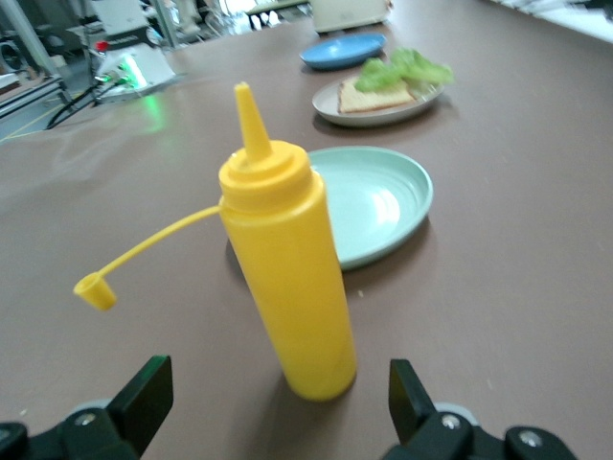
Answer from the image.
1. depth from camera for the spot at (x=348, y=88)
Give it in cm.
The depth is 60.8 cm.
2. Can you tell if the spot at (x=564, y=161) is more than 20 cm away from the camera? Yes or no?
Yes.
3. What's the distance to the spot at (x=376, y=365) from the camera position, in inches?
Approximately 9.2 in.
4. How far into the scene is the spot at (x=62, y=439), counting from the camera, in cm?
I'd estimate 9.8 cm.
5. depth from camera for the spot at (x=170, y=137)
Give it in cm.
Depth: 66.2 cm.
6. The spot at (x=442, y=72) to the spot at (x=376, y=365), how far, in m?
I get 0.470 m.
